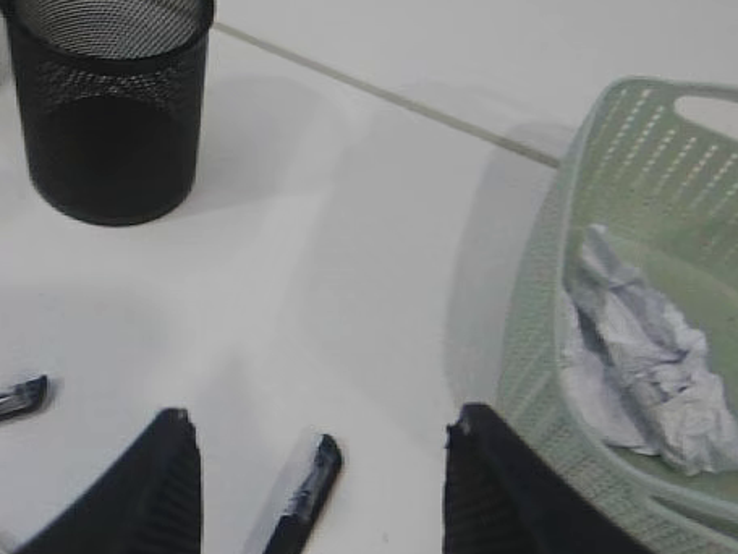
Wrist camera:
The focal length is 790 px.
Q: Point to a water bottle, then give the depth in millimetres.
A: Not in this picture.
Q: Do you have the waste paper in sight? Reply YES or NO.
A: YES.
